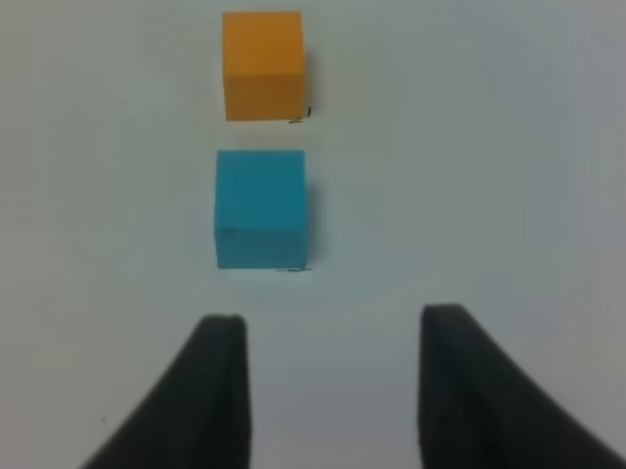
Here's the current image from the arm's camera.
which way does the blue matte cube at pixel <260, 224> move in the image to get to the orange cube at pixel <263, 52>, up or down?
Answer: Up
Will a move to the left bring the gripper farther from the blue matte cube at pixel <260, 224>? Yes or no?
Answer: No
Based on the image, should the gripper go right or left to line up with the orange cube at pixel <263, 52>?
Answer: Left
Will moving the gripper forward by 340 mm overshoot the blue matte cube at pixel <260, 224> at the fingertips? Yes or no?
Answer: Yes
